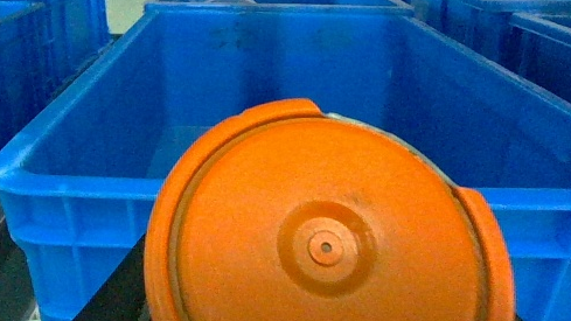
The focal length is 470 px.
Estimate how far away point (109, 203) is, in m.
0.20
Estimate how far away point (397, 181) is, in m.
0.07
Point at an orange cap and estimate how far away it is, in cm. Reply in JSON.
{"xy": [315, 255], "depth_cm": 6.3}
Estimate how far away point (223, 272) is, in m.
0.06
